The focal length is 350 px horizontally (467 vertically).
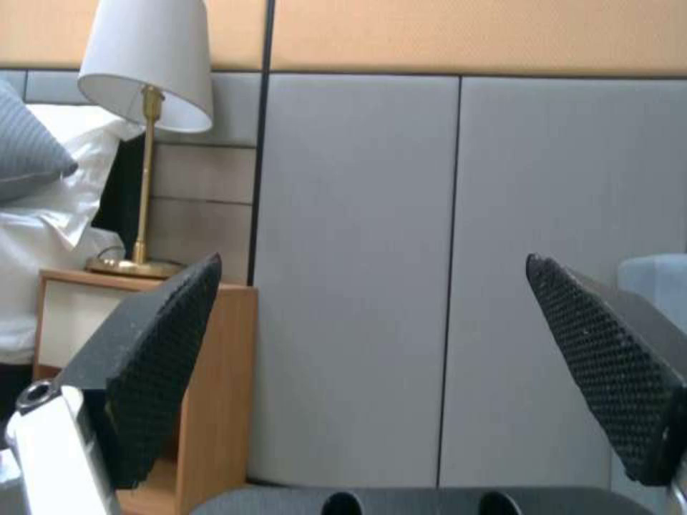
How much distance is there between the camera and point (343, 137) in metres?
0.917

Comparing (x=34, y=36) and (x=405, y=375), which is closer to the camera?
(x=405, y=375)

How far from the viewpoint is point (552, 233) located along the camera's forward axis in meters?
0.802

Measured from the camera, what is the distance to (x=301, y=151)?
3.088 feet

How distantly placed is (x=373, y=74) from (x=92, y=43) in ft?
2.151

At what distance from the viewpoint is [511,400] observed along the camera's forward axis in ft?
2.672

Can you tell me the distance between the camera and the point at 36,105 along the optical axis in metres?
1.016

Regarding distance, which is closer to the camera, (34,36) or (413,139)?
(413,139)

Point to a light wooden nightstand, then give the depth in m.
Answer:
(215, 359), 0.772 m

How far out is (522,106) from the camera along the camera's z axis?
0.823m

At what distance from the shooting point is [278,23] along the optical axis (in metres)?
0.961

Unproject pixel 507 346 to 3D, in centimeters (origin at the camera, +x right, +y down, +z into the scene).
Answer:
(38.3, 15.4, 81.9)

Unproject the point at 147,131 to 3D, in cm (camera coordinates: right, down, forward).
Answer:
(-50.2, -24.6, 88.7)

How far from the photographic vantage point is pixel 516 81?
0.828m

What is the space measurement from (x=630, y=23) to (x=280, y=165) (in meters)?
0.862

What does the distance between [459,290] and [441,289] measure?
0.132 feet

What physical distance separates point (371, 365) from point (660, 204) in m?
0.700

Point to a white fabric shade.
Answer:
(147, 61)

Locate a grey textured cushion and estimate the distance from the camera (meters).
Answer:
(28, 149), 0.717 meters
